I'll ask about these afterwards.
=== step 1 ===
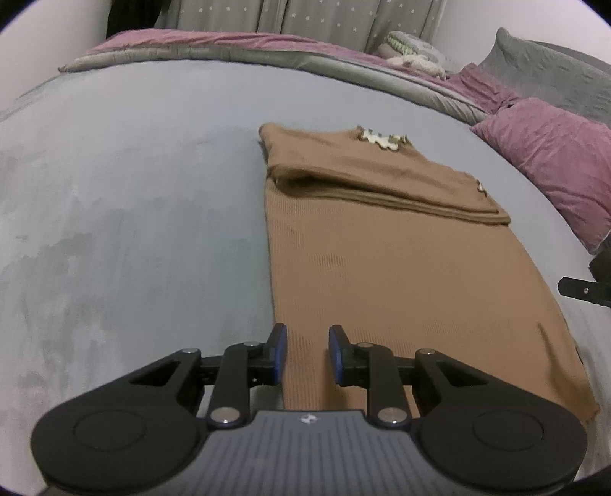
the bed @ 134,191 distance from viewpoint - 24.5 centimetres
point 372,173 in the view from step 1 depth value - 34.8 centimetres
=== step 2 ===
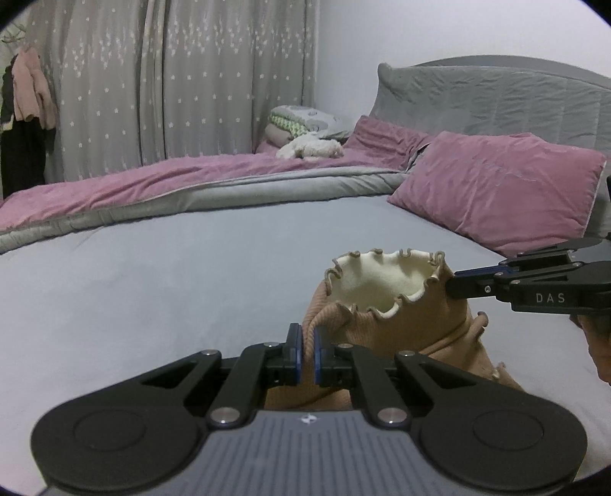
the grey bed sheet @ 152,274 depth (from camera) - 49.9 centimetres
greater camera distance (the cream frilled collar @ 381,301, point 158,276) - point 158,276
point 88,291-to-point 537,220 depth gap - 8.2 centimetres
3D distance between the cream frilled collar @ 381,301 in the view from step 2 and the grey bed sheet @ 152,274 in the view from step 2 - 47.0 centimetres
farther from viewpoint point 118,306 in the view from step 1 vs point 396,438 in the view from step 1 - point 118,306 in the view from step 1
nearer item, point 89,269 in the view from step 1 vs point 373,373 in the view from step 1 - point 373,373 in the view from step 1
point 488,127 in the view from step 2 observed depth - 84.7 centimetres
